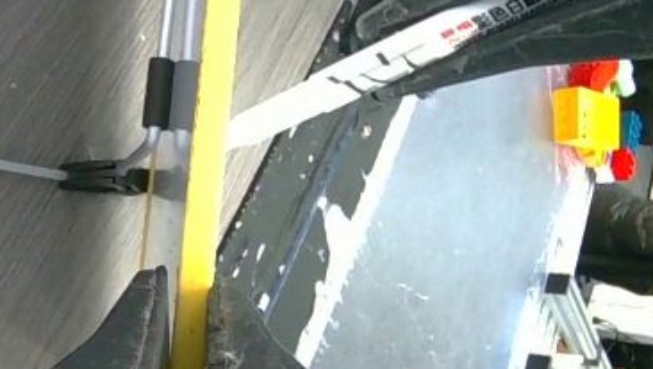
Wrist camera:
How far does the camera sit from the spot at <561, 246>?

1037 mm

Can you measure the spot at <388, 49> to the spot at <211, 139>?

70 mm

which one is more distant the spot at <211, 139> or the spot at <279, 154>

the spot at <279, 154>

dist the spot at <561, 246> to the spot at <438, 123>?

373 mm

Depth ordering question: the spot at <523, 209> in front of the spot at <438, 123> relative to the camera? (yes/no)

no

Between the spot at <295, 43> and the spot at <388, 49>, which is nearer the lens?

the spot at <388, 49>

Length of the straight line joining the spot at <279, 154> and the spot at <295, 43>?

84 mm

